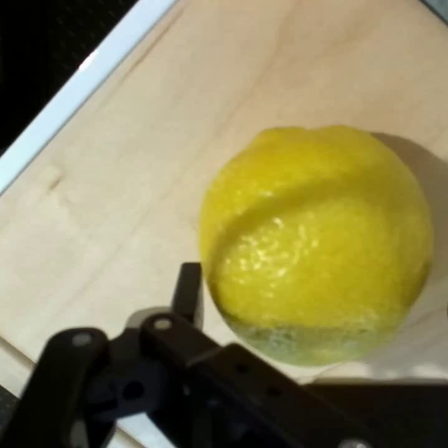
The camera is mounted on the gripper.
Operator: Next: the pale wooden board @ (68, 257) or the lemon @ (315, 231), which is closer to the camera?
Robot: lemon
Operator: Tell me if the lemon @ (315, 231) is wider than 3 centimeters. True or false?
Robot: True
